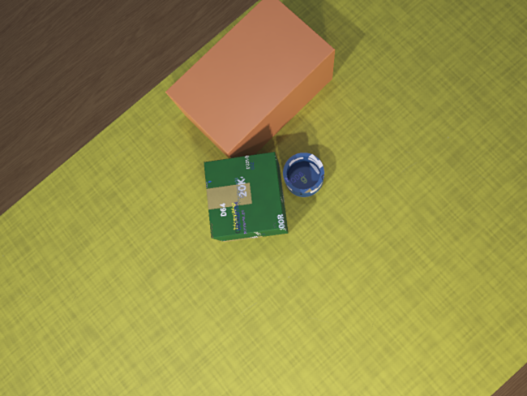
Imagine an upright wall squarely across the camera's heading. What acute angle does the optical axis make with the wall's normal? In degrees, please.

76

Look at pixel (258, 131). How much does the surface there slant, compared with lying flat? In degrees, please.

90

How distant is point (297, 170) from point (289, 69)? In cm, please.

12.3

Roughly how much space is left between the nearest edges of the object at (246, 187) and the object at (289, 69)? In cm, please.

0.3

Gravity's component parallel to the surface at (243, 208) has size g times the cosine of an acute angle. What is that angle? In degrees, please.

90

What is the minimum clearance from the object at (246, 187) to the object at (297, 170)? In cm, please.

0.4

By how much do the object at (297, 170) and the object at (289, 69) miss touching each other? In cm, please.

4.4

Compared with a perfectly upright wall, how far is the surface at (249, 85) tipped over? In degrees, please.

90

